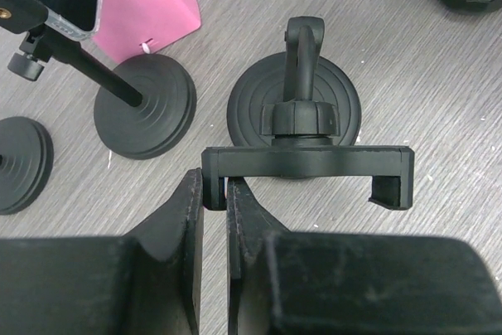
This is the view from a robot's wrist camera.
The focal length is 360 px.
Prompt: How far across, left or right, is the phone stand at pixel (147, 96) from the jaws? Answer in a sentence.
Response: It comes to 2.6 inches to the left.

Prompt: How far forward of the tool tip is the phone stand at pixel (147, 96), along the tool axis? Tell me briefly.
Response: About 6.9 inches, forward only.

